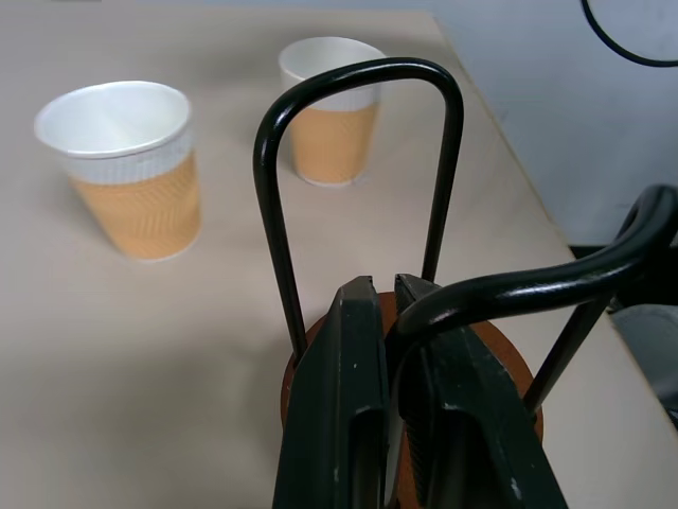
Estimate, in the real 3D scene, the distance from the surface at x=466, y=334 to the surface at x=114, y=210. Answer in millimeters. No need to be exact.
Answer: 206
If you measured straight from the surface at x=138, y=164 to the surface at x=512, y=176 with a ruler, what would you get in millimeters? No need to be exact.
Answer: 277
Farther one, the surface at x=641, y=246 or the surface at x=138, y=164?
Answer: surface at x=138, y=164
What distance separates the surface at x=141, y=262 from the camera in millimeters? No need to be exact.
Answer: 255
what is the distance from camera to the surface at x=512, y=176 minus the distance to the surface at x=117, y=101
Answer in millimeters. No need to be exact.
Answer: 102
What depth does the camera see the surface at x=466, y=334 at in millimeters? No need to be exact.
Answer: 71
Could you estimate how far the surface at x=114, y=210 is from the camera in millimeters? No need to be exact.
Answer: 218
Can you estimate how far the surface at x=141, y=262 is from the surface at x=641, y=246 in millimeters? No need to be exact.
Answer: 256
